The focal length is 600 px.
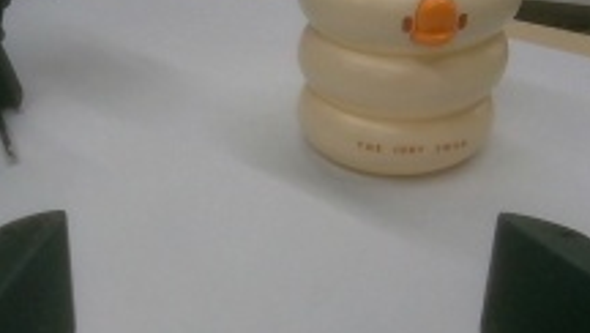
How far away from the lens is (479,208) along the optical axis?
29.1cm

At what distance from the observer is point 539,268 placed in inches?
3.72

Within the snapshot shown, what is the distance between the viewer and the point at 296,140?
343 millimetres

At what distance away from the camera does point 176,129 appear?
35.3cm

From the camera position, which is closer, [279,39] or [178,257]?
[178,257]

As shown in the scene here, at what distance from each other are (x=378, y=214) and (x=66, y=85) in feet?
0.787

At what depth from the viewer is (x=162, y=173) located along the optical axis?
31.5cm

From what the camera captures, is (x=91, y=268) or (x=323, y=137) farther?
(x=323, y=137)

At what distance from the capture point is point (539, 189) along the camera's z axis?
305mm

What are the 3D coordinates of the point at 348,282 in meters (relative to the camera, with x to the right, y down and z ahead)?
(0.022, 0.049, 0.250)

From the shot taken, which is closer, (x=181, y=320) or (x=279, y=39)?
(x=181, y=320)

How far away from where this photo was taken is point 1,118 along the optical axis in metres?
0.360

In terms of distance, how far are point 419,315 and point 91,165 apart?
192mm

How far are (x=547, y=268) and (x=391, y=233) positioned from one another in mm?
183

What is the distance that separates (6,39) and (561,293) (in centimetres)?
48.4

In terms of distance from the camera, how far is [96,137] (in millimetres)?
345

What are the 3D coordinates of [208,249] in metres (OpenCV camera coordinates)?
(-0.039, 0.038, 0.266)

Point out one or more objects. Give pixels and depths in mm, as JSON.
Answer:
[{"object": "cup", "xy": [408, 53], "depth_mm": 274}, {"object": "brush", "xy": [6, 135], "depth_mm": 346}]
